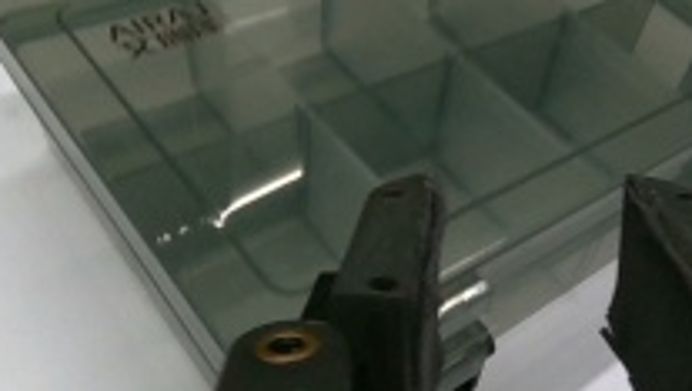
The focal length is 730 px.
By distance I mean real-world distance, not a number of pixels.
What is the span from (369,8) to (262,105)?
68mm

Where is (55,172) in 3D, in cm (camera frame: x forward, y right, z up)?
(22.4, -8.0, 0.6)

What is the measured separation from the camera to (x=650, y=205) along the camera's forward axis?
9.1 centimetres

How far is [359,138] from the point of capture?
20.5cm

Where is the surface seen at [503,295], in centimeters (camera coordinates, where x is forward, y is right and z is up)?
(16.6, 3.7, -2.4)

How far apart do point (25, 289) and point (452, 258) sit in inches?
4.40

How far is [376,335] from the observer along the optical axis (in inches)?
3.04

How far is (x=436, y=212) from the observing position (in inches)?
4.05

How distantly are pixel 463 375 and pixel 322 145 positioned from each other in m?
0.07

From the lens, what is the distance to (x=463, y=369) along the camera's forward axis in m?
0.16

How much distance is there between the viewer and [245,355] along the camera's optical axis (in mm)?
73

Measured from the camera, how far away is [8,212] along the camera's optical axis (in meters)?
0.21

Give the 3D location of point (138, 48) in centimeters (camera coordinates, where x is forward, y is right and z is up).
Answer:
(19.1, -4.9, 3.5)

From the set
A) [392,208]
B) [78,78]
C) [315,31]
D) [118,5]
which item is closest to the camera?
[392,208]

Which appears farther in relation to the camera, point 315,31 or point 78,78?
point 315,31

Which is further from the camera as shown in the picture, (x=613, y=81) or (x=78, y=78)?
(x=613, y=81)

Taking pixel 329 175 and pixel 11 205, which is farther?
pixel 11 205

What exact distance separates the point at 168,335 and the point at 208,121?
55 millimetres

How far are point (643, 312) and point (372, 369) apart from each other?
37 mm

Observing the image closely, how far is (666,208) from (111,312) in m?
0.14

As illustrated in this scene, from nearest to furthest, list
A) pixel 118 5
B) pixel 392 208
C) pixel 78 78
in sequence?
pixel 392 208 → pixel 78 78 → pixel 118 5

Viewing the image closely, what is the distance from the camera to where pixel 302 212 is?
209 millimetres

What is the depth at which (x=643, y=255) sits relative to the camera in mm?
89
